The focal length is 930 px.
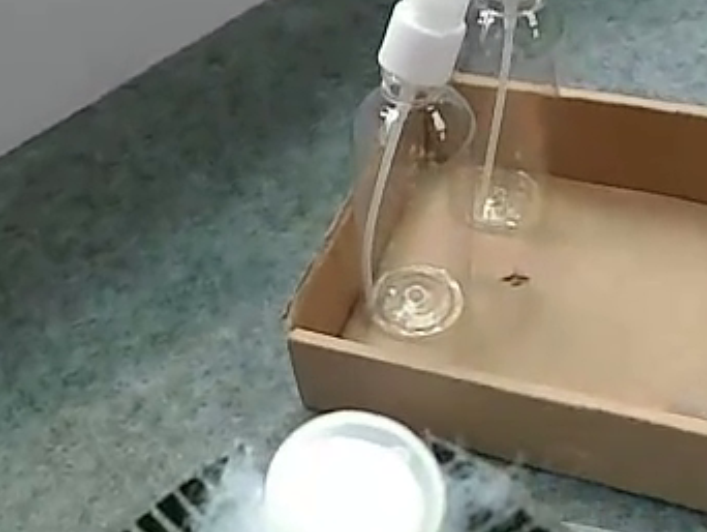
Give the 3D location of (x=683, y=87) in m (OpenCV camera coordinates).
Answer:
(0.154, -0.083, 0.452)

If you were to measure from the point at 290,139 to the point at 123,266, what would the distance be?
0.104 m

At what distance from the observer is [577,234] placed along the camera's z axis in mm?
386

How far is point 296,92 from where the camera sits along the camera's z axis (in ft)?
1.543

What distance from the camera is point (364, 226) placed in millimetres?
331

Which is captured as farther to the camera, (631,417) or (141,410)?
(141,410)

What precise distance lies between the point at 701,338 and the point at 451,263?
0.097 meters

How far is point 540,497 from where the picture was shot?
1.006ft

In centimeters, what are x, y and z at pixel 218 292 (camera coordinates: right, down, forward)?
(-5.5, 1.1, 37.9)

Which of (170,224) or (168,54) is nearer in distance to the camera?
(170,224)

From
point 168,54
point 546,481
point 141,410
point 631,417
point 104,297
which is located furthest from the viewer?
point 168,54

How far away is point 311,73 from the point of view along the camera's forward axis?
481 millimetres

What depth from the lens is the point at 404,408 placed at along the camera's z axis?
31.1cm

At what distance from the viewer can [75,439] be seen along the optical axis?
332 millimetres

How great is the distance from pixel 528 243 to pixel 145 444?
0.172 m

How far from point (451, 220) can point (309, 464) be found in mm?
290

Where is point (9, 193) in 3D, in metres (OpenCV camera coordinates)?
(-0.159, -0.033, 0.428)

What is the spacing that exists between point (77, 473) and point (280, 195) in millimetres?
156

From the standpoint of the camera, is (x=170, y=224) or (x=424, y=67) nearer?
(x=424, y=67)

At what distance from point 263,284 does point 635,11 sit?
0.256 meters

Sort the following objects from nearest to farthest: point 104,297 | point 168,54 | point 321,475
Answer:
point 321,475
point 104,297
point 168,54

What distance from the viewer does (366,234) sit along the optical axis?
0.333 m

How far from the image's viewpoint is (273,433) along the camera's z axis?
1.079 ft
